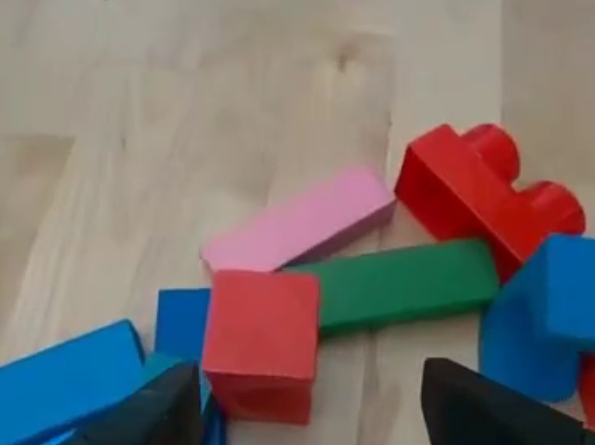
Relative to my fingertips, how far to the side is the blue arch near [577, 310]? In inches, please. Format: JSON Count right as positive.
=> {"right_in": 2.8}
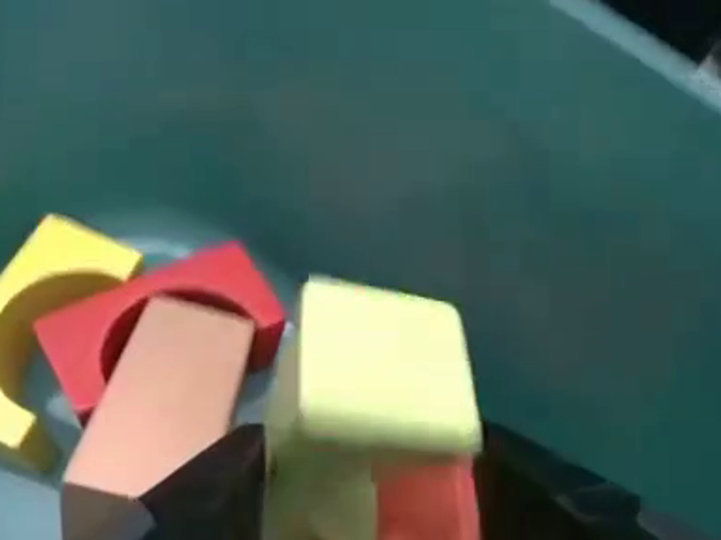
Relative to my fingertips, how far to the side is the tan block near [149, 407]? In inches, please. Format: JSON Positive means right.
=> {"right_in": -1.9}
